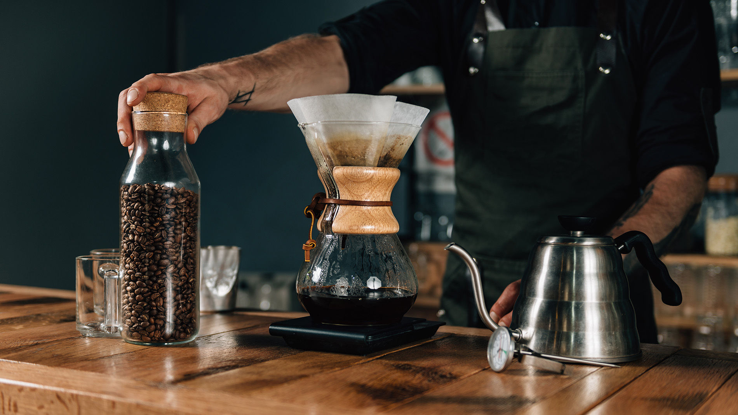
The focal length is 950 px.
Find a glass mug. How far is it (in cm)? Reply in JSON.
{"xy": [97, 296], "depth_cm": 112.4}
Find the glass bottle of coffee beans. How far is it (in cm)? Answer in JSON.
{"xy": [159, 227], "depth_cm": 101.7}
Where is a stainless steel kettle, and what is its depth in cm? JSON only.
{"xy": [578, 293], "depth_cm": 98.6}
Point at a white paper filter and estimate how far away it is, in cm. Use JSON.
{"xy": [354, 132], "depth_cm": 101.4}
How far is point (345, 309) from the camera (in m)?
1.016
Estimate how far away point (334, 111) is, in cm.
101.3
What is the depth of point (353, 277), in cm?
101.2
